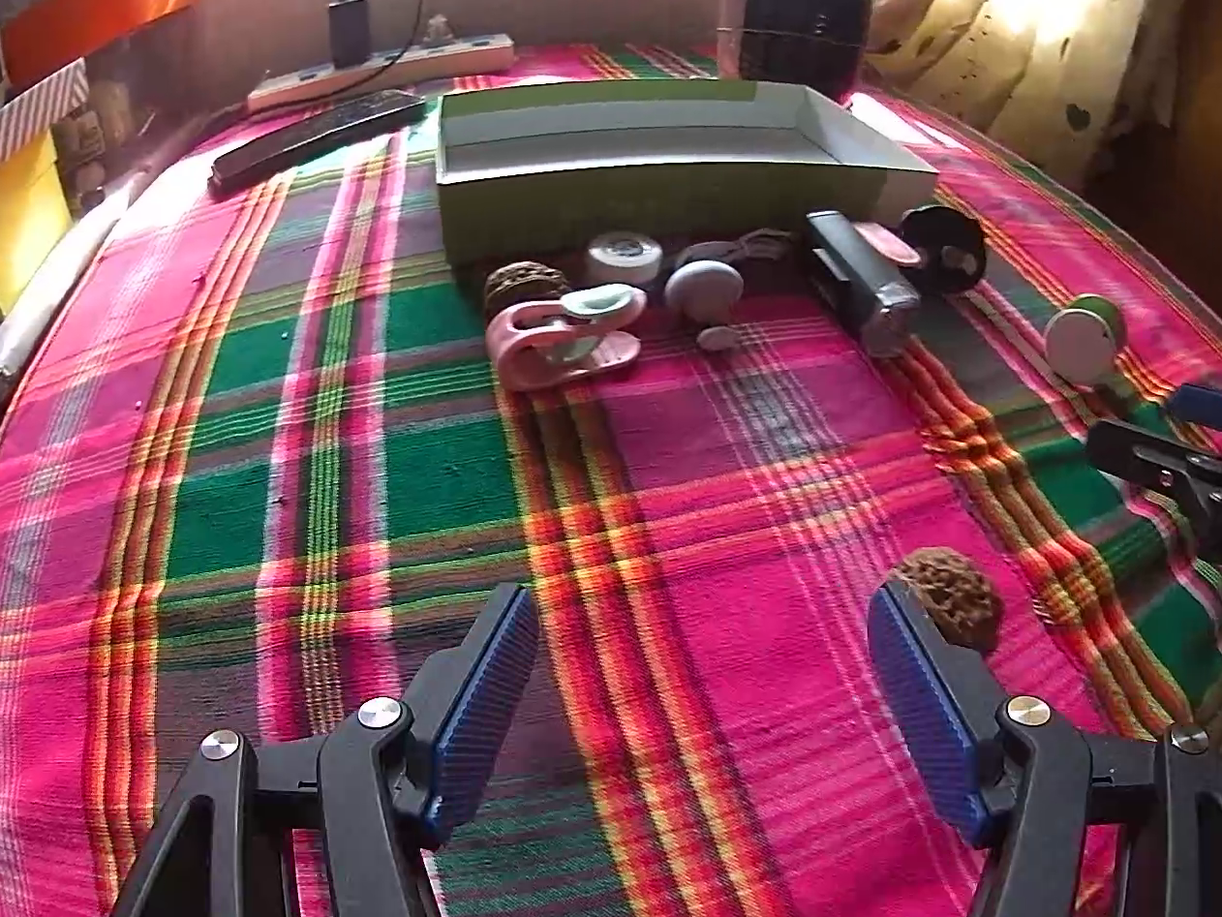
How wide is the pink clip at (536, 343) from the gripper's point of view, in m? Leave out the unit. 0.026
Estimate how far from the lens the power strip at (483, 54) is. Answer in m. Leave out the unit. 0.431
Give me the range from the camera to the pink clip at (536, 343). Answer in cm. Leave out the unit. 16.9
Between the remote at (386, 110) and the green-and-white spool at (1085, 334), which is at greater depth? remote
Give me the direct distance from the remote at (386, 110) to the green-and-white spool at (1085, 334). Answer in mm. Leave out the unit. 439
